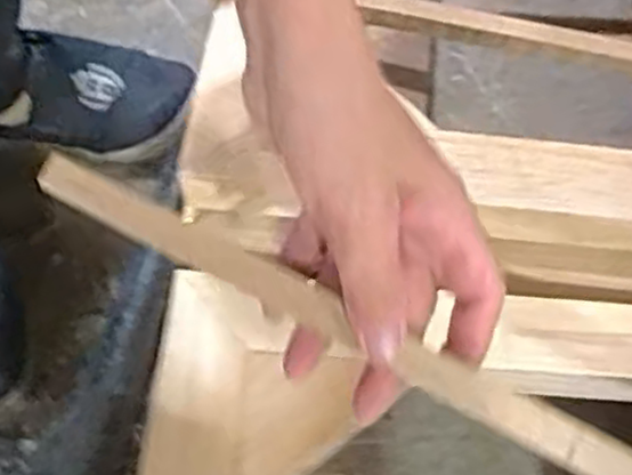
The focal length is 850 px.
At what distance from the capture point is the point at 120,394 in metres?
0.536

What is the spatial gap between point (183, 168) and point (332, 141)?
0.546 ft

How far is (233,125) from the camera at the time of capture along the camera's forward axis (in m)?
0.447

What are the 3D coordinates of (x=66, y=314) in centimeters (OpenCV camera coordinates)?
(-17.5, 5.6, 61.8)

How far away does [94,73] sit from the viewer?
0.647 m

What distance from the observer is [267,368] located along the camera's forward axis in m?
0.423

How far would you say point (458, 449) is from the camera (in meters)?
0.546

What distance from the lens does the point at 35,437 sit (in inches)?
21.77

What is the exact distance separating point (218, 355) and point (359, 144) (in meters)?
0.181

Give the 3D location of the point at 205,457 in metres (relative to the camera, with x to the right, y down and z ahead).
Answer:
(-0.051, 0.104, 0.399)

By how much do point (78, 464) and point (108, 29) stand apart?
385 millimetres

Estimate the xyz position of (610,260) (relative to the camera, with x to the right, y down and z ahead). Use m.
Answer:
(0.161, 0.013, 0.451)

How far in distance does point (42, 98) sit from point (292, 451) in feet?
1.185

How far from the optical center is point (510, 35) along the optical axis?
20.54 inches

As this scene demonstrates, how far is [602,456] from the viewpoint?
0.296 m

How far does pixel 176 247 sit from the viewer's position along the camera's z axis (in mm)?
324

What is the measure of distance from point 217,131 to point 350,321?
173 mm
